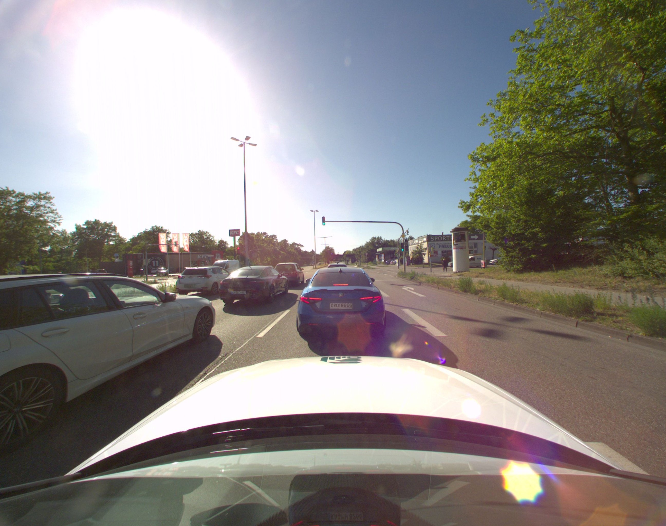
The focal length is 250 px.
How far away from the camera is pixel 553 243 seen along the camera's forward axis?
14.1m

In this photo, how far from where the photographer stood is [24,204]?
68.6 ft

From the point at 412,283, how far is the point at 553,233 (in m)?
8.15

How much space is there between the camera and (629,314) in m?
4.73

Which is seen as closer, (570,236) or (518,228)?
(570,236)

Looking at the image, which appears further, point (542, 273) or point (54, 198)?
point (54, 198)

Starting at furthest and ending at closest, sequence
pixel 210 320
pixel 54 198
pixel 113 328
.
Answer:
pixel 54 198 → pixel 210 320 → pixel 113 328

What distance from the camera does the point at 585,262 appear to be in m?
12.4

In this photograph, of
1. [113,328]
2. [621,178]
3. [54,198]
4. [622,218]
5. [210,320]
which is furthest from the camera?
[54,198]

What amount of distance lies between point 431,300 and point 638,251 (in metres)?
7.93

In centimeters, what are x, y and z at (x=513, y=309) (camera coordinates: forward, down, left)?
(785, 150, -554)

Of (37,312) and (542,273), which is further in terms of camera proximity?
(542,273)

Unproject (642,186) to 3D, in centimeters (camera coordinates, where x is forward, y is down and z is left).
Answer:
(1094, -326, -1340)

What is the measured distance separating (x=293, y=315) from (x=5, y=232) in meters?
31.4

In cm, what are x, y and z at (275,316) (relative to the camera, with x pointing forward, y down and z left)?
(715, 155, 179)

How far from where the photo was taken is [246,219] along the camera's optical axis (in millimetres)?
26095

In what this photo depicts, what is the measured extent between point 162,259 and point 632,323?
82515mm

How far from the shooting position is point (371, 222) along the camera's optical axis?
81.4ft

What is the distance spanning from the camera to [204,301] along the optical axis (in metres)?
5.06

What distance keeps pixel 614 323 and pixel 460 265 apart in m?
17.8

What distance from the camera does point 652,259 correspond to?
28.8ft

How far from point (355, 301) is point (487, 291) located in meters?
7.65

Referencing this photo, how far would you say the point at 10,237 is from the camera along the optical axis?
18.9m
